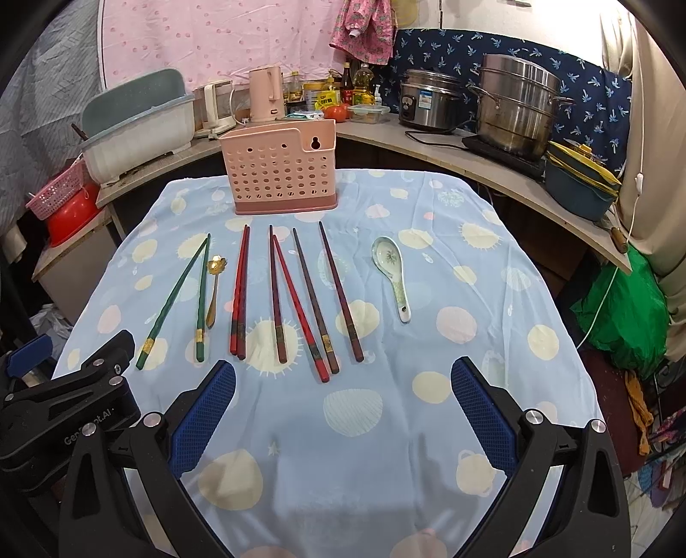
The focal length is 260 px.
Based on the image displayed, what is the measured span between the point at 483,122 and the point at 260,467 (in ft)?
3.135

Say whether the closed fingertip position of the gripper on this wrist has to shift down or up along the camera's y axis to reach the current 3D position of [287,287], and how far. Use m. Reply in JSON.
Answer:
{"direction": "up", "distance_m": 0.038}

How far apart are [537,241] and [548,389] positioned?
580mm

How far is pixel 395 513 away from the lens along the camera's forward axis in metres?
0.138

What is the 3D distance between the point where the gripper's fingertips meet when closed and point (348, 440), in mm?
97

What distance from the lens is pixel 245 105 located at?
91.7cm

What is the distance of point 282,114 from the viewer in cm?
92.5

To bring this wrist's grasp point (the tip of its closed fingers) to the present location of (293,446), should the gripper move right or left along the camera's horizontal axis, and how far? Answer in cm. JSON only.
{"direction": "left", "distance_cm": 4.1}

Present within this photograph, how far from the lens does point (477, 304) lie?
0.919 feet

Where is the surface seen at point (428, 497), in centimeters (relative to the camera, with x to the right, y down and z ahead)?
(6.2, 15.4, 14.5)

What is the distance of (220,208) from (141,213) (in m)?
0.413

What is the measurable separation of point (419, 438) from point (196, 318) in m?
0.263

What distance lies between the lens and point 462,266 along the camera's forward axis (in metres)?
0.326

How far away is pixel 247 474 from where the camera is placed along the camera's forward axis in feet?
0.521

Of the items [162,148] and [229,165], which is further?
[162,148]

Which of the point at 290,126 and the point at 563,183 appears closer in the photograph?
the point at 290,126

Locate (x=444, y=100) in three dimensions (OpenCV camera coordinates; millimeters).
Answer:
(376, -712, 772)

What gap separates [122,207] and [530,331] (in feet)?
3.130

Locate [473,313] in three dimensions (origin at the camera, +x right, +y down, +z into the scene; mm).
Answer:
(144, 27, 272)

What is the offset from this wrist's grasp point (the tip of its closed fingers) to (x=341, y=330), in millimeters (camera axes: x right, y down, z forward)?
(-5, 5, 136)

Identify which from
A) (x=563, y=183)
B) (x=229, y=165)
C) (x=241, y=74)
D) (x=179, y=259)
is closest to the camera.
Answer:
(x=179, y=259)

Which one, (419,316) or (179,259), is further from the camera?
(179,259)

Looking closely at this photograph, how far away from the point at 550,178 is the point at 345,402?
73.9 centimetres

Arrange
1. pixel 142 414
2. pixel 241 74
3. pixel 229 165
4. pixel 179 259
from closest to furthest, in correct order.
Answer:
pixel 142 414
pixel 179 259
pixel 229 165
pixel 241 74

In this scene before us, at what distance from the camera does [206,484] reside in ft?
0.482

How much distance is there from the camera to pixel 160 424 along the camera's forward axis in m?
0.061

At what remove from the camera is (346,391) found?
21.7 centimetres
